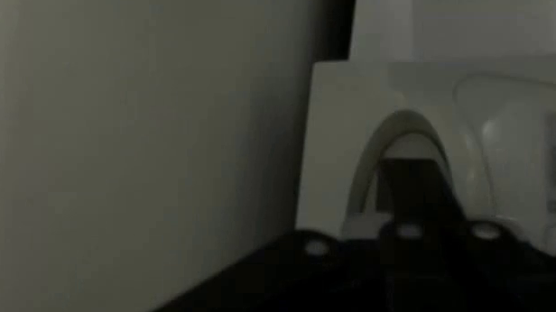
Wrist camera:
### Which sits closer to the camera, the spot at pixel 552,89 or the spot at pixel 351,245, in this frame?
The nearer one is the spot at pixel 351,245.

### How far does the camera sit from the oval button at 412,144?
Roughly 17.7 centimeters.

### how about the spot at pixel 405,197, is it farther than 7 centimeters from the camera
Yes

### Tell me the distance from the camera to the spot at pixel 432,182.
That's 14.9 centimeters.

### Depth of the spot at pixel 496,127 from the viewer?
Close to 17.0 centimeters.

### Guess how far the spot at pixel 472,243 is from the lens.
Close to 12.2 centimeters.

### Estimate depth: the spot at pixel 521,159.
The spot at pixel 521,159 sits about 16.6 centimeters away.

